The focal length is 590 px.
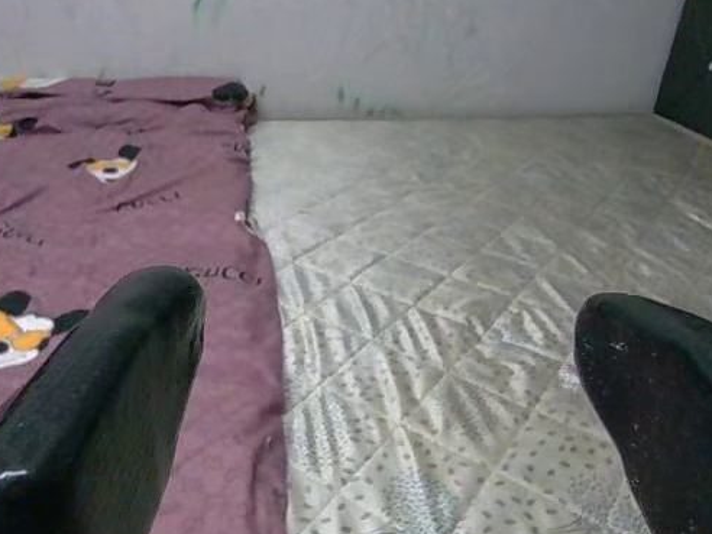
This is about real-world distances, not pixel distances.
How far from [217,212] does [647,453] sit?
849mm

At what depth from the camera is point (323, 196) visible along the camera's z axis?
103.0cm

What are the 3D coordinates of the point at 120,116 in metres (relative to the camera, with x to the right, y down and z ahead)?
(-0.473, -0.302, 1.182)

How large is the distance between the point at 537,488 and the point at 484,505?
54mm

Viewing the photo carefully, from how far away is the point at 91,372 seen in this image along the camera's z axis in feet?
0.220

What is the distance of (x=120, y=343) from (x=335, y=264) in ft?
2.479

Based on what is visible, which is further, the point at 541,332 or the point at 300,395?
the point at 541,332

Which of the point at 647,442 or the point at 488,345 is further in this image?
the point at 488,345

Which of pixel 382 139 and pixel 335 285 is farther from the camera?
pixel 382 139

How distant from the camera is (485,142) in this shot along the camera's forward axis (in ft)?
4.340

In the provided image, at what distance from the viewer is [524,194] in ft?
3.545

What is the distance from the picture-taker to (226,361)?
60.3 centimetres

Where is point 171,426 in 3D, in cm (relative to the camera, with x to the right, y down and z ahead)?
(-2.8, 2.4, 8.9)

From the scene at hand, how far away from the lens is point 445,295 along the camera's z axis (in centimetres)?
77.4

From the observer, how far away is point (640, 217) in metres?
1.019

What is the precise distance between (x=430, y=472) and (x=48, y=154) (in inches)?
34.96

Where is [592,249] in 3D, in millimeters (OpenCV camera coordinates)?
(364, -26, 906)

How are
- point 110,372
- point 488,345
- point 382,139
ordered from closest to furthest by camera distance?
point 110,372
point 488,345
point 382,139

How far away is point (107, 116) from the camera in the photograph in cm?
117.6

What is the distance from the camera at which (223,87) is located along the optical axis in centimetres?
125.4

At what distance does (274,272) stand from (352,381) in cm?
22.8

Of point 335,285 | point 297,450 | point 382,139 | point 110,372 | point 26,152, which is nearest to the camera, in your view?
point 110,372

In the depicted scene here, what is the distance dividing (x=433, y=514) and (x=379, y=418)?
0.114 metres
